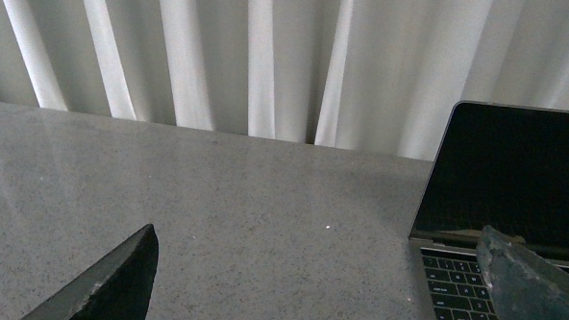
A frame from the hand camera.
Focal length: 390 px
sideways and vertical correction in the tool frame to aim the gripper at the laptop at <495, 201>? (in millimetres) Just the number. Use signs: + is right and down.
(245, 195)
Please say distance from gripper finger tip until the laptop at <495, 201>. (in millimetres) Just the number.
422
